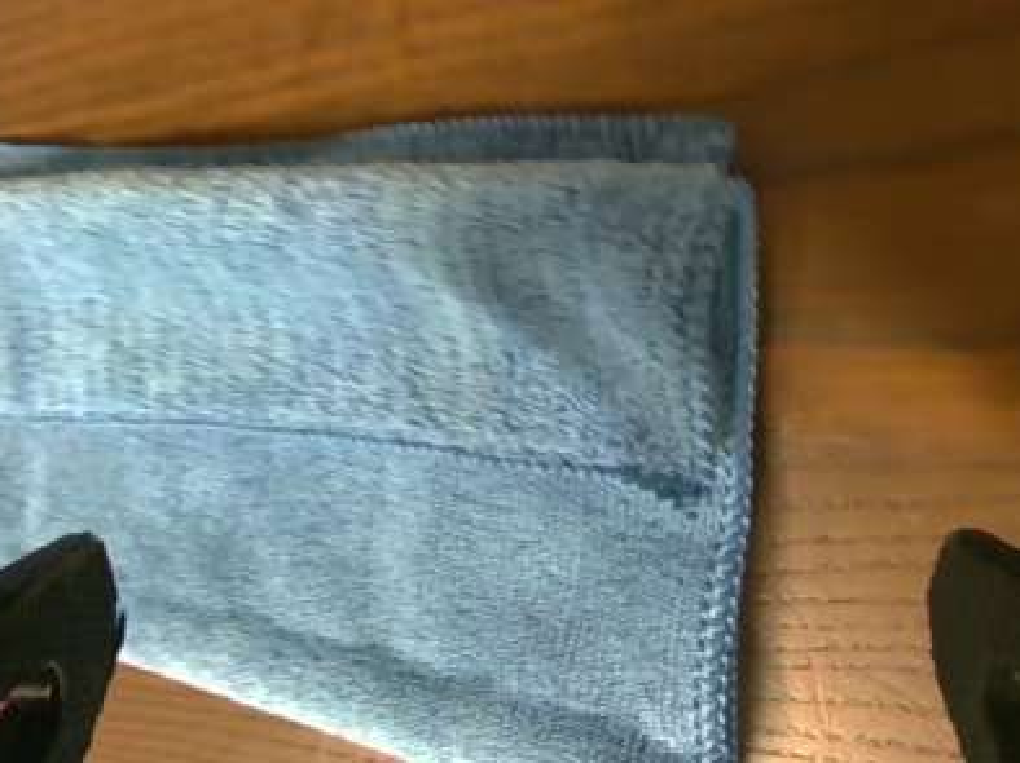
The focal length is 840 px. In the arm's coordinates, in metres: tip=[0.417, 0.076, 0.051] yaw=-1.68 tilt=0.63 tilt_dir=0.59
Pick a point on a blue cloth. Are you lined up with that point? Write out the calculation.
Blue cloth: pixel (348, 363)
Spot straight below the gripper: (647, 508)
Error right in the picture: about -0.059 m
Error up in the picture: about 0.024 m
Picture right, in the arm's axes = (cos(yaw), sin(yaw)) = (cos(-1.68), sin(-1.68)) = (-0.109, -0.994)
Picture up, in the arm's axes = (-sin(yaw), cos(yaw)) = (0.994, -0.109)
Move = error right * picture right + error up * picture up = -0.059 * (-0.109, -0.994) + 0.024 * (0.994, -0.109) = (0.030, 0.056) m
Goal = tip + move = (0.417, 0.076) + (0.030, 0.056) = (0.447, 0.132) m
Distance to move = sqrt(0.030^2 + 0.056^2) = 0.064 m
Lined up (within 0.02 m)? 0.064 >= 0.02, so no
